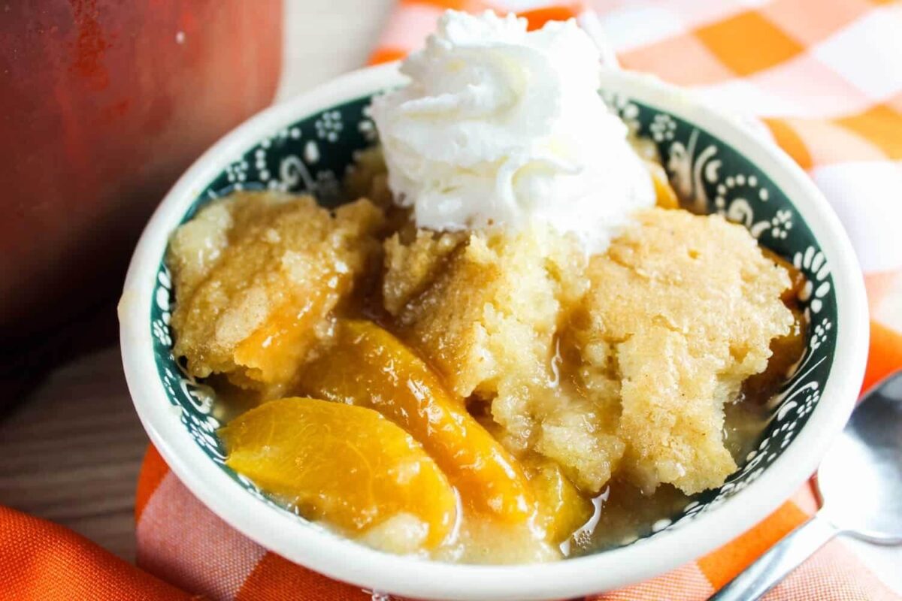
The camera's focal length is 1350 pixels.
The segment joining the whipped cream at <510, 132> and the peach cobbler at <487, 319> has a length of four centimetres.
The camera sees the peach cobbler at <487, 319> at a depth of twenty-five centimetres.
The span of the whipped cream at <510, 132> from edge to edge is five centimetres.
